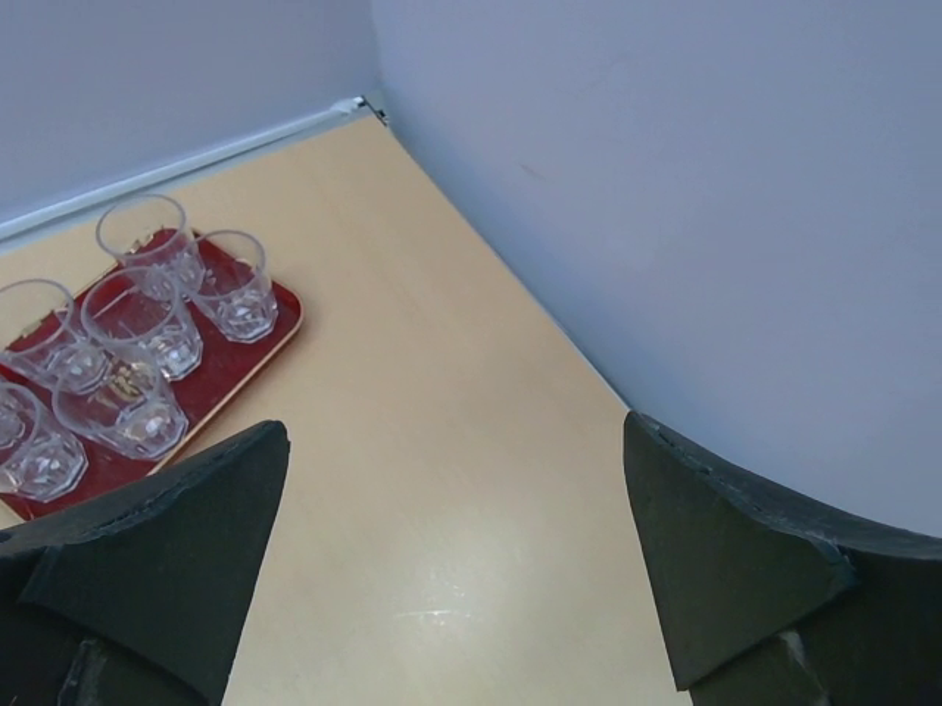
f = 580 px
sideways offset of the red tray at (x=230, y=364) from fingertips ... left 182 millimeters
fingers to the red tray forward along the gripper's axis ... 204 millimeters
